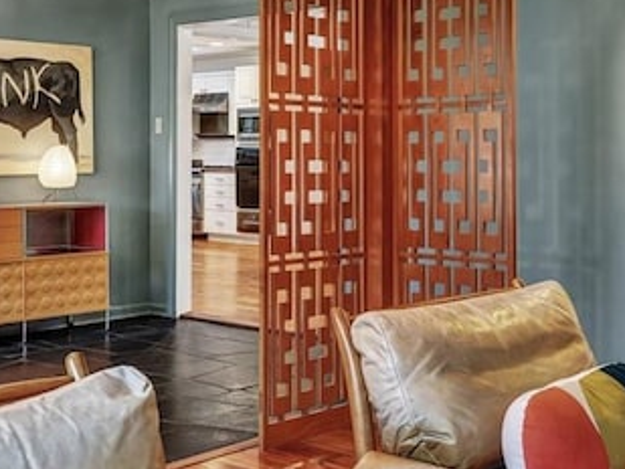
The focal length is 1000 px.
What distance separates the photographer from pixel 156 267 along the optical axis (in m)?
7.89

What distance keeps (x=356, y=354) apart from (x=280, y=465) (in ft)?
5.74

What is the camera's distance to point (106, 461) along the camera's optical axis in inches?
65.1

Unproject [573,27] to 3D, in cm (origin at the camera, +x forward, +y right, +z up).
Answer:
(509, 137, 109)

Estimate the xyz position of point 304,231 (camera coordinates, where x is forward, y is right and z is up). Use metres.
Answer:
(4.53, -0.03, 0.02)

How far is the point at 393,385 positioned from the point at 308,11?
2423 mm

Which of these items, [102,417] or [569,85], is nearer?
[102,417]

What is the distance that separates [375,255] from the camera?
4802 mm

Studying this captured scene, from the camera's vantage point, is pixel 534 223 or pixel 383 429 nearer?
pixel 383 429

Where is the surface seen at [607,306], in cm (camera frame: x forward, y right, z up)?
(509, 153, -37)

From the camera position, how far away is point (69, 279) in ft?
23.3

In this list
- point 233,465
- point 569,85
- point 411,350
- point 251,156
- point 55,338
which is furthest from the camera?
point 251,156

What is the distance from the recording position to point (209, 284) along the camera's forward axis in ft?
31.1

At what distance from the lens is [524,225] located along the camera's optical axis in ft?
17.6

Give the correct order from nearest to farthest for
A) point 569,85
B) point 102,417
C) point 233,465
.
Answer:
point 102,417 → point 233,465 → point 569,85

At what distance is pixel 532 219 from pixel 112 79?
3.73 m

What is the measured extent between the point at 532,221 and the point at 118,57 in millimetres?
3782

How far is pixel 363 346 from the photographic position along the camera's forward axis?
99.1 inches

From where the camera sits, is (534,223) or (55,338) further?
(55,338)

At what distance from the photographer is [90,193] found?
7.54 meters

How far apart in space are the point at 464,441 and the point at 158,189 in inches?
224

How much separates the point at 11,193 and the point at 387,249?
11.2ft

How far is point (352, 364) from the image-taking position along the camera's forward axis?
8.28 ft
